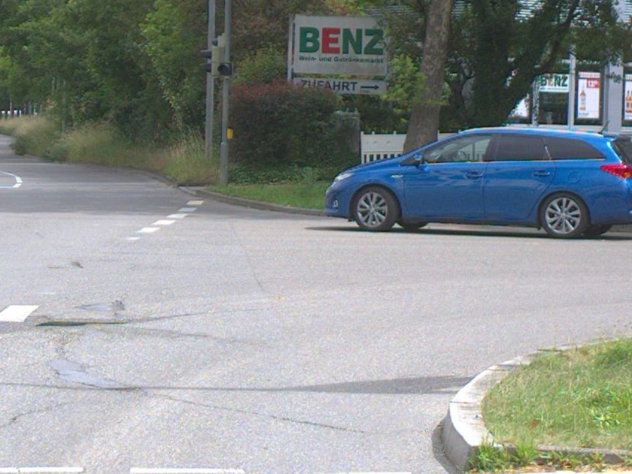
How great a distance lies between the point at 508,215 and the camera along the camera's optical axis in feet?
113

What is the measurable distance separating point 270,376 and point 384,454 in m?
3.20

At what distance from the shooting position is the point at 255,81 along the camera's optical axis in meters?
54.9

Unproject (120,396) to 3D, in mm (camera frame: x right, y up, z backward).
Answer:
(-1070, -868, -14129)

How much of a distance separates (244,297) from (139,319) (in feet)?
8.82

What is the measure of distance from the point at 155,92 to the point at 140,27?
563cm

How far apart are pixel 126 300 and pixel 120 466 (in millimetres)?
9722

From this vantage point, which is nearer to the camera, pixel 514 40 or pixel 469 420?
pixel 469 420

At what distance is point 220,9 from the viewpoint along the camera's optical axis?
5877cm

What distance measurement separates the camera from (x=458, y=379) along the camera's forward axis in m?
15.2

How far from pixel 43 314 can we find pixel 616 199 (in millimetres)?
15798

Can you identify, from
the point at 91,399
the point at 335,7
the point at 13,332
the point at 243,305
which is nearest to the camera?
the point at 91,399

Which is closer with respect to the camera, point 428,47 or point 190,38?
point 428,47

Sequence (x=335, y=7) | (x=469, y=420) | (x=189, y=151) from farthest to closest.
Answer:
1. (x=189, y=151)
2. (x=335, y=7)
3. (x=469, y=420)

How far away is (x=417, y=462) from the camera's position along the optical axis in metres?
11.8

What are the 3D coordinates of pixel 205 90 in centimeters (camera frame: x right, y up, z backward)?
(-251, 332, -5882)

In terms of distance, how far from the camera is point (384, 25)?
55184 millimetres

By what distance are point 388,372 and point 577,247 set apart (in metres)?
15.8

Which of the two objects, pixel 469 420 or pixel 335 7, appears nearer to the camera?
pixel 469 420

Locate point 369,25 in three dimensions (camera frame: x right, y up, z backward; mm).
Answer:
(1129, 4507, -55190)

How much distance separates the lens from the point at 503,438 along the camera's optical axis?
1144 cm

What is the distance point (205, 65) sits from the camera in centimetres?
5933

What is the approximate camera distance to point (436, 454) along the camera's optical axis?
12026 mm
